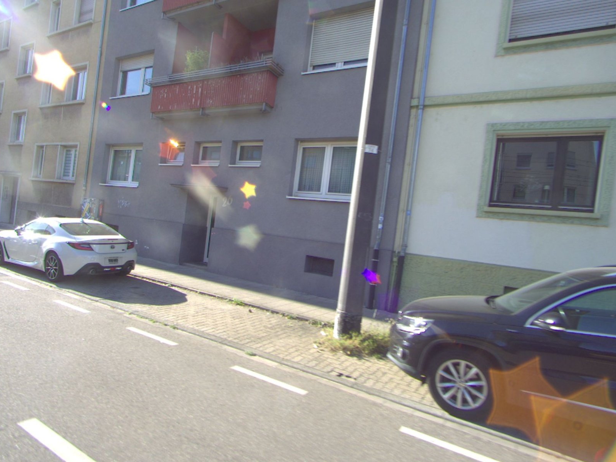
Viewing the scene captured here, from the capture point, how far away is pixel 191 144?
1178 cm

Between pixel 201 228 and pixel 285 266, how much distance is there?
13.2 feet

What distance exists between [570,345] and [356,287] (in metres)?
2.84

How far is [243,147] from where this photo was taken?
36.5ft

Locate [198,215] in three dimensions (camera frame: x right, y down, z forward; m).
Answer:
(-3.57, -0.48, 12.19)

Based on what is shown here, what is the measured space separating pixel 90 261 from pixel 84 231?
36.7 inches

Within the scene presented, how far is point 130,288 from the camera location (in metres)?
8.14

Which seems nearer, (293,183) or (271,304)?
(271,304)

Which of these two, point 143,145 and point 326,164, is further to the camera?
point 143,145

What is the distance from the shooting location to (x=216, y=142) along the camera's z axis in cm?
1135

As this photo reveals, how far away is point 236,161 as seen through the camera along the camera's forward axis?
36.7ft

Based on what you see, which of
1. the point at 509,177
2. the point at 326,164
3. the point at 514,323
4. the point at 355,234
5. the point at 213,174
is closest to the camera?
the point at 514,323

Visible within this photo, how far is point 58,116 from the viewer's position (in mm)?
16060

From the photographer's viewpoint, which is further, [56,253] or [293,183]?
[293,183]

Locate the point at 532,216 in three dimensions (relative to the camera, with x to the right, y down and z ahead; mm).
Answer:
(4216, -252, 7330)

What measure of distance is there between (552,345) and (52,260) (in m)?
8.80

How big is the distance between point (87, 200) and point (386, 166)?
11.7 m

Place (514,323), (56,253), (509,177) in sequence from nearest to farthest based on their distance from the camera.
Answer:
1. (514,323)
2. (56,253)
3. (509,177)

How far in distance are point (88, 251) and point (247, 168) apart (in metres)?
4.56

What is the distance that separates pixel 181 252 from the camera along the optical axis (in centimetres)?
1165

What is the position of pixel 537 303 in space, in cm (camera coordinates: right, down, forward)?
(216, 66, 366)

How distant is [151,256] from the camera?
1229cm

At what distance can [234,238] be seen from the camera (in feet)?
34.8
